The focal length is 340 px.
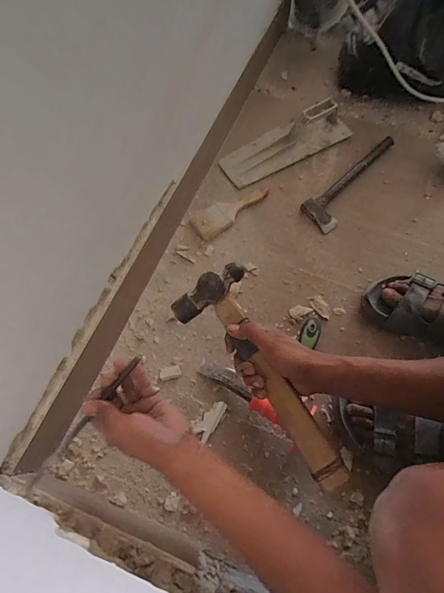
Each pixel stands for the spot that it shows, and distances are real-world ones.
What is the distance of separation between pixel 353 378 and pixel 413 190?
522 mm

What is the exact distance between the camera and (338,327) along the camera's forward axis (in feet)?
2.02

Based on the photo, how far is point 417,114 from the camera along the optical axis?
31.69 inches

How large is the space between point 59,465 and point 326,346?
1.554 feet

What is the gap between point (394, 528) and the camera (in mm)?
171

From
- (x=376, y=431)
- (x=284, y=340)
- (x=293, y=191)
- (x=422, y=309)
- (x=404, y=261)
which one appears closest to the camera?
(x=284, y=340)

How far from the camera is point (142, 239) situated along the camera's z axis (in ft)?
1.90

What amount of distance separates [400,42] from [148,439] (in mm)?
953

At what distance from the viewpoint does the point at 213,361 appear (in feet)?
1.95

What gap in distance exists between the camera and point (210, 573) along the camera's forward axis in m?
0.47

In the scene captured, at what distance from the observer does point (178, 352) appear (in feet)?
1.98

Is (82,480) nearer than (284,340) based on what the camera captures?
No

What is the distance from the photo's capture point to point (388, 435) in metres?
0.50

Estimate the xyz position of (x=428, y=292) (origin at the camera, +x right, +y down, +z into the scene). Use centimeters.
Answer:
(34.9, -0.6, 58.2)

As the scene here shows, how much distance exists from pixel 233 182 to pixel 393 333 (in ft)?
1.45

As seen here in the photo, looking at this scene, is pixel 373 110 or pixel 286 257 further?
pixel 373 110

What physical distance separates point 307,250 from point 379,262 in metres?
0.14

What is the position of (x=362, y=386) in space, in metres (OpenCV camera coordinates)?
(0.168, 0.108, 0.413)

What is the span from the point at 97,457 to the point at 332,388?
0.37 meters

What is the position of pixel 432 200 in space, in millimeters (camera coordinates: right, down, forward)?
(440, -200, 721)

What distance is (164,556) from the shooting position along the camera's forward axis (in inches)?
15.97

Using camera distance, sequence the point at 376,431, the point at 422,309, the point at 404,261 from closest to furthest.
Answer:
the point at 376,431, the point at 422,309, the point at 404,261

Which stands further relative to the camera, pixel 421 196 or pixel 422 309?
pixel 421 196
